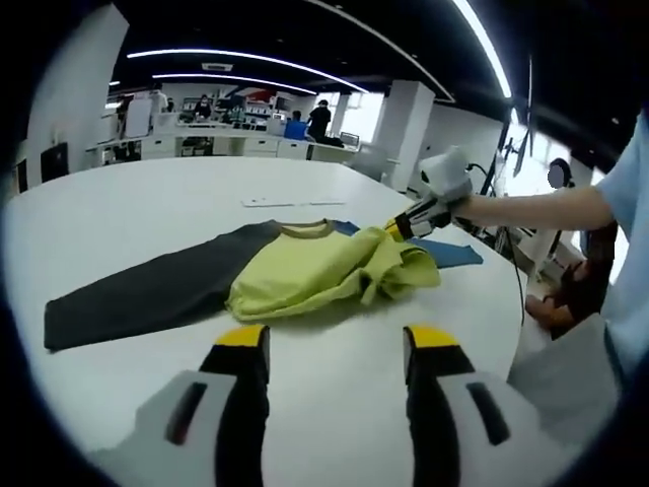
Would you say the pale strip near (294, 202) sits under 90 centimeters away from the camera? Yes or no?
yes
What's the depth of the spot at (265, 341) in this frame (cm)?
about 9.3 centimeters
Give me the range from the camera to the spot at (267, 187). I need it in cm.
about 59.0 centimeters
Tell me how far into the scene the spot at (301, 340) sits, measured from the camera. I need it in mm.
about 204 millimeters
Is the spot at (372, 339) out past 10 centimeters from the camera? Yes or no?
yes
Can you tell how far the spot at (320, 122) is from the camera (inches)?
about 161.3 inches
